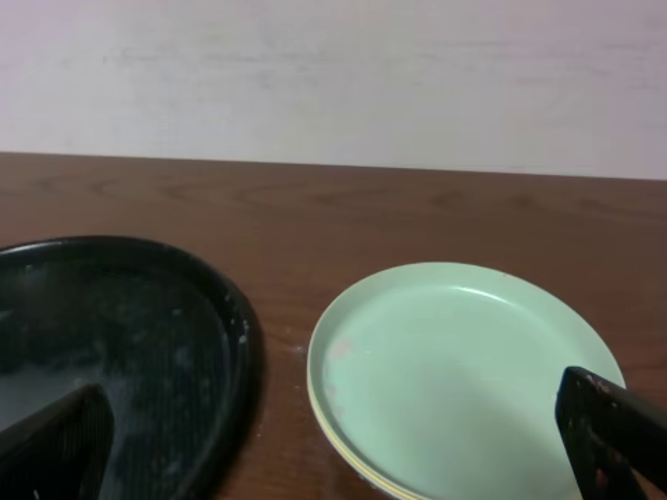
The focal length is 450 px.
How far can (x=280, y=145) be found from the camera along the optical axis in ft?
2.029

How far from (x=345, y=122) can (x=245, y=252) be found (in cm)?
24.4

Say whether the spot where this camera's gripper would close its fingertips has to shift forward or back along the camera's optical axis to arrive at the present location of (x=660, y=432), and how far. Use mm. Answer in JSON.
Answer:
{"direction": "back", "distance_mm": 27}

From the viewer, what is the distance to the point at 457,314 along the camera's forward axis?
338mm

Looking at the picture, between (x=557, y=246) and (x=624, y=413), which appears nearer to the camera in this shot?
(x=624, y=413)

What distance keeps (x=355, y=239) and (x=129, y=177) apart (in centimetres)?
34.8

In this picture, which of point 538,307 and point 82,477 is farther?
point 538,307

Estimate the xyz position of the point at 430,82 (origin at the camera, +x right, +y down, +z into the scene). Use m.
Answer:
(0.117, -0.203, 0.547)

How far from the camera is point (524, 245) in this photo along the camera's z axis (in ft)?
1.449

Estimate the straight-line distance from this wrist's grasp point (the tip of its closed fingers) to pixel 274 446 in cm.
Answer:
19.0

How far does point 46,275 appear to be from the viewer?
0.406 meters

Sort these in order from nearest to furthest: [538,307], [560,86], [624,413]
[624,413]
[538,307]
[560,86]

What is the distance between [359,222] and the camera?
48.6 centimetres

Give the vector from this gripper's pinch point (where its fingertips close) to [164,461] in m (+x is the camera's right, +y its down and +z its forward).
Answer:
(-0.093, 0.086, 0.158)

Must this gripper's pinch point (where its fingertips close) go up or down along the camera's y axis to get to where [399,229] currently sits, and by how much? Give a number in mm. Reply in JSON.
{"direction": "up", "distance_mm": 56}

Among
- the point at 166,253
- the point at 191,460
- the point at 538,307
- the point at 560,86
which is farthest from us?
the point at 560,86

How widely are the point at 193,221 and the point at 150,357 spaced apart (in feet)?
0.689

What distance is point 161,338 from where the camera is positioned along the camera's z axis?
0.338 meters

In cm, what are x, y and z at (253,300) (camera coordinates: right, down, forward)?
(-6.8, 4.3, 37.9)

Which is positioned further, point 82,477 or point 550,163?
point 550,163

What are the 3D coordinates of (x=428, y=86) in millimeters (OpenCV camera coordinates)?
(115, -199, 549)

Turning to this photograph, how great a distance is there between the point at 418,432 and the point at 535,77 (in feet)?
1.458

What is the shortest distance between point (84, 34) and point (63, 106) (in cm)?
11.9

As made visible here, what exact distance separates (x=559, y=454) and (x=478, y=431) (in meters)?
0.043

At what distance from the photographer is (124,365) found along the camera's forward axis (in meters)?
0.314

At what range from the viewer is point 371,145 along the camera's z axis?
59.8cm

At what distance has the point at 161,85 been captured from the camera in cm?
60.1
